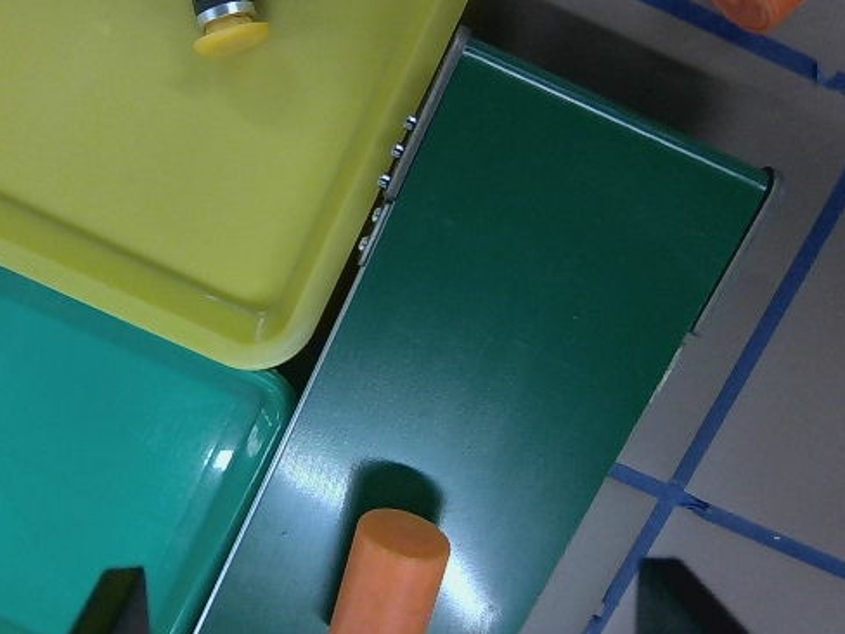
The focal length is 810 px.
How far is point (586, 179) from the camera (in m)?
0.365
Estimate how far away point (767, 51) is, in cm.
41.7
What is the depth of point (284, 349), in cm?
42.7
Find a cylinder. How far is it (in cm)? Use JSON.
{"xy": [399, 551], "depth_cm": 38.1}
